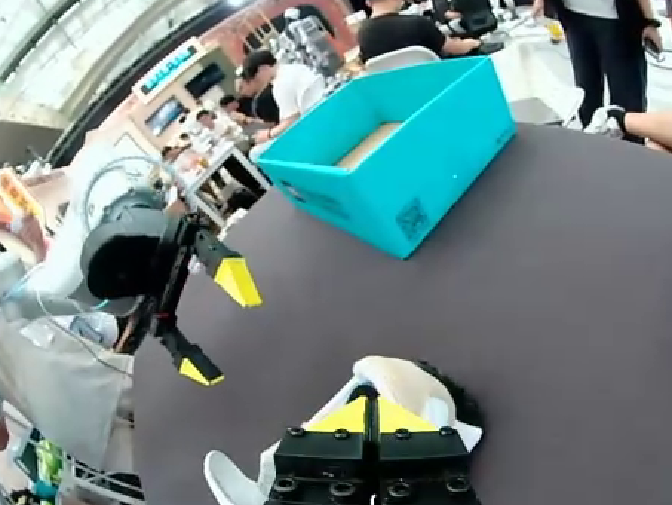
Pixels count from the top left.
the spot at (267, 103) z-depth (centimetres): 253.4
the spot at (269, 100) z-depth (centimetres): 251.4
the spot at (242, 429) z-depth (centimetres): 35.9
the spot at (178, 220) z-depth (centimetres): 24.6
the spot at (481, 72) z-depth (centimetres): 34.5
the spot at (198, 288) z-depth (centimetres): 73.6
